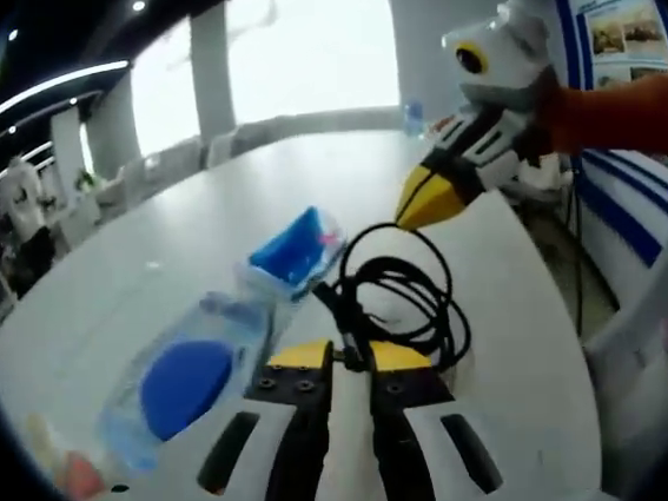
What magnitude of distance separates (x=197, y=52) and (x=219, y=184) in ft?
9.108

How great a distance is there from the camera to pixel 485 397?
138 mm

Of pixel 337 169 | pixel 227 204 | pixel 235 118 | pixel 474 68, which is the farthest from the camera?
pixel 235 118

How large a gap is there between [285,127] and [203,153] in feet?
2.866

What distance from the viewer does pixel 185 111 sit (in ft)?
8.129

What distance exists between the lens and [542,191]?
3.747ft

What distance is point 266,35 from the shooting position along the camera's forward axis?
1.737 meters

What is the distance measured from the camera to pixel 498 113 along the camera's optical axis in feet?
0.467

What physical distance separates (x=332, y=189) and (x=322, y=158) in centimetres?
37.9

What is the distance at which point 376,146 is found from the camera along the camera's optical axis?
100.9 cm

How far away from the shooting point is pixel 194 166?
6.837 ft

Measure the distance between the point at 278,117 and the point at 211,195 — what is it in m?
1.957

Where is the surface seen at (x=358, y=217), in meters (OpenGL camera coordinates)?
(0.042, 0.056, -0.418)

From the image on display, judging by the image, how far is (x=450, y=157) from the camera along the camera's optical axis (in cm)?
16.0

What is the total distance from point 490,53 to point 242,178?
2.616ft

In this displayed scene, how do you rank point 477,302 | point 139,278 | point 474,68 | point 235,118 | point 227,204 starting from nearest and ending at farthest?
point 474,68 < point 477,302 < point 139,278 < point 227,204 < point 235,118

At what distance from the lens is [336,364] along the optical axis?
193 mm

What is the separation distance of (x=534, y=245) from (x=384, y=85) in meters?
2.045

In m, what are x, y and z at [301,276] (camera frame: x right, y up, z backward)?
(-0.038, -0.030, -0.287)

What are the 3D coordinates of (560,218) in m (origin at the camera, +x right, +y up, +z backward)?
(1.914, 0.238, -1.461)

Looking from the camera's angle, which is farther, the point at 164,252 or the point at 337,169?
the point at 337,169

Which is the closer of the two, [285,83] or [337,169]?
[337,169]

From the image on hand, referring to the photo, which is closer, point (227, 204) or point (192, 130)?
point (227, 204)
